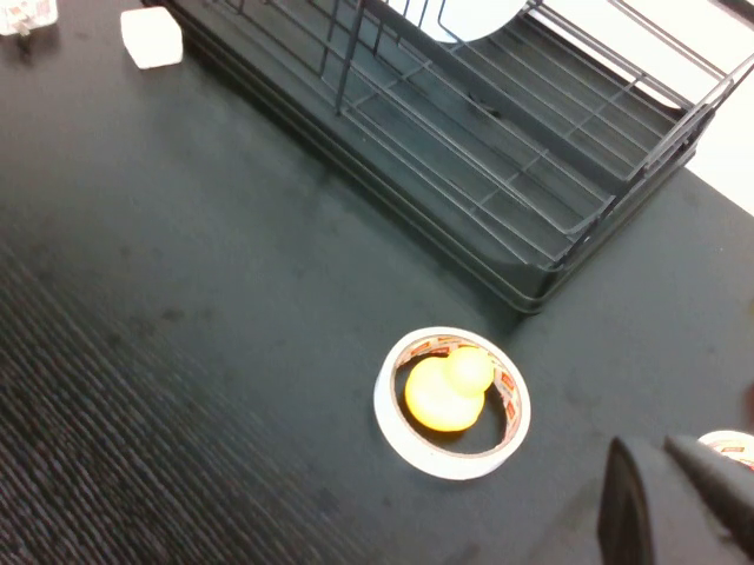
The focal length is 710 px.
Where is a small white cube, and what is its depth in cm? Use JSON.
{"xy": [153, 35], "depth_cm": 53.9}
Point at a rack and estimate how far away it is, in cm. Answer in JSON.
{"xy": [443, 118], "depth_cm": 57.5}
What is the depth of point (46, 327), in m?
0.403
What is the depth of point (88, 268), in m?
0.430
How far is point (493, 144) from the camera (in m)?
0.572
